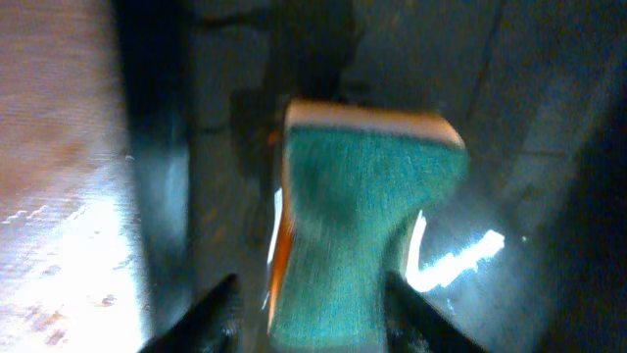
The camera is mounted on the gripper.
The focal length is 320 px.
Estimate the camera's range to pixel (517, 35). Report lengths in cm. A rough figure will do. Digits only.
11
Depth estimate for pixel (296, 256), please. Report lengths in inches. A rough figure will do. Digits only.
4
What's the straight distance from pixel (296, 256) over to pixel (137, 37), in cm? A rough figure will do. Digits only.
9
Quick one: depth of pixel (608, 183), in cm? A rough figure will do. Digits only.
13
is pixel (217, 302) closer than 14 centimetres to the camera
yes
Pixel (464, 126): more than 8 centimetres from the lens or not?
yes
